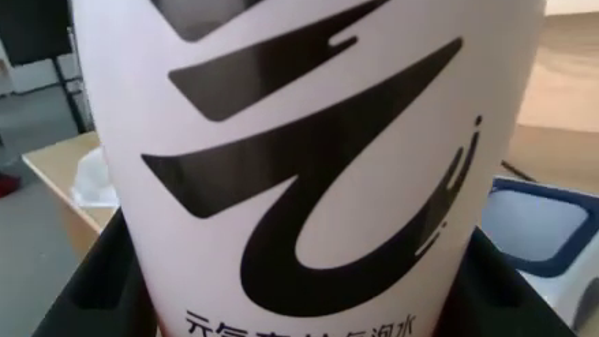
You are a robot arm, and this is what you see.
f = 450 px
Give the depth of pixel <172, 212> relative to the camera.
6.2cm or so.
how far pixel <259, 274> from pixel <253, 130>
I get 2.2cm.
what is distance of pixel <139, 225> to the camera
Maybe 6.8cm.
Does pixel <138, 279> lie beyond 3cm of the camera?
yes
